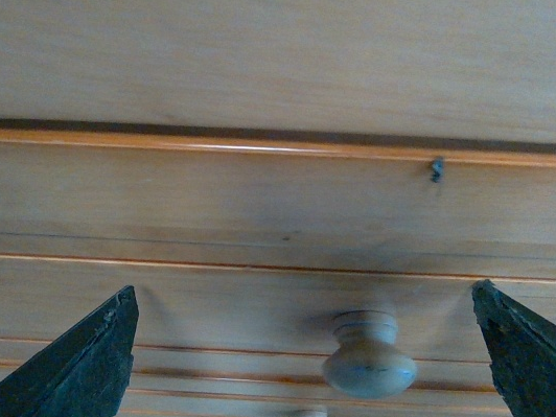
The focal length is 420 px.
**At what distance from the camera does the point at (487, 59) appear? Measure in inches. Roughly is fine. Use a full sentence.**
The depth of the point at (487, 59) is 2 inches.

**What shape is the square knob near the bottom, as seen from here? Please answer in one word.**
Round

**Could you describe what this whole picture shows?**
It is a close view of a pale wooden surface that looks like the front of some drawers, with horizontal edges running across it. A pale knob sticks out near the bottom, and dark gripper parts reach in from the sides. There is also a small dark blue mark on the wood near the top right.

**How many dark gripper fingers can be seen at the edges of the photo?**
There are two dark gripper fingers.

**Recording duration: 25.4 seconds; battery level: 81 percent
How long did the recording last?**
25.4 seconds

